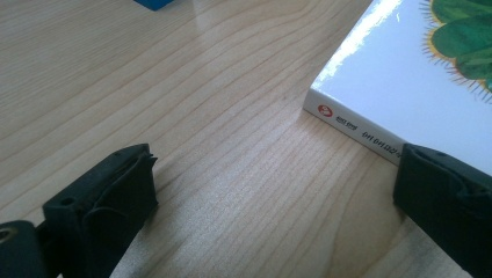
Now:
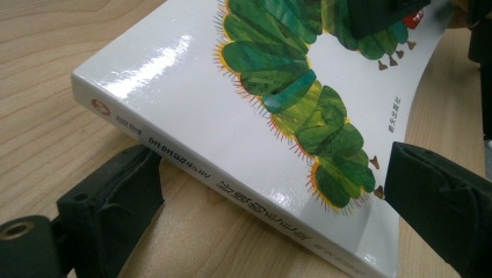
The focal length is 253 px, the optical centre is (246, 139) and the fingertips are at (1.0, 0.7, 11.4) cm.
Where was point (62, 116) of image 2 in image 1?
[266, 84]
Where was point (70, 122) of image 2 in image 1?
[273, 89]
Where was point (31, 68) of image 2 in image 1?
[237, 45]
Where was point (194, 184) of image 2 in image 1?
[385, 165]
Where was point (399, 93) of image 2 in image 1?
out of view
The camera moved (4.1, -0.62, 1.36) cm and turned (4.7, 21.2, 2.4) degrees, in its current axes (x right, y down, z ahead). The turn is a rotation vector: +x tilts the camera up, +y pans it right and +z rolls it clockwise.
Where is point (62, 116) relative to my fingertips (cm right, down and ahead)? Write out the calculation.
Match in image 1: (266, 84)
Lens distortion: small
Without the rotation = (266, 84) rotated by (-4.7, -21.2, -2.4) degrees = (169, 105)
Parallax in x = 169 - 62 = 107 px
Pixels from centre = 169 - 246 = -77 px
Depth = (focal length * move right - pixels from centre * move ahead) / parallax = (253 * 4.1 - (-77) * 1.36) / 107 = (1037.3 - (-104.72)) / 107 = 1142.02 / 107 = 10.7 cm
Right of the camera = (x - centre x) * depth / focal length = (62 - 246) * 10.7 / 253 = -7.8 cm
Down from the camera = (y - centre y) * depth / focal length = (116 - 139) * 10.7 / 253 = -1.0 cm
Offset = (right, down, depth) - fingertips = (-7.8, -1.0, 10.7) - (1.0, 0.7, 11.4) = (-8.8, -1.7, -0.7) cm
If I closed now, would that point be between the fingertips? no
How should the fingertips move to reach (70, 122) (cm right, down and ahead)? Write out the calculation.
Match in image 1: (273, 89)
Lens distortion: small
Without the rotation = (273, 89) rotated by (-4.7, -21.2, -2.4) degrees = (176, 110)
Parallax in x = 176 - 70 = 106 px
Pixels from centre = 176 - 246 = -70 px
Depth = (focal length * move right - pixels from centre * move ahead) / parallax = (253 * 4.1 - (-70) * 1.36) / 106 = (1037.3 - (-95.2)) / 106 = 1132.5 / 106 = 10.7 cm
Right of the camera = (x - centre x) * depth / focal length = (70 - 246) * 10.7 / 253 = -7.4 cm
Down from the camera = (y - centre y) * depth / focal length = (122 - 139) * 10.7 / 253 = -0.7 cm
Offset = (right, down, depth) - fingertips = (-7.4, -0.7, 10.7) - (1.0, 0.7, 11.4) = (-8.4, -1.4, -0.7) cm
If I closed now, would that point be between the fingertips? no
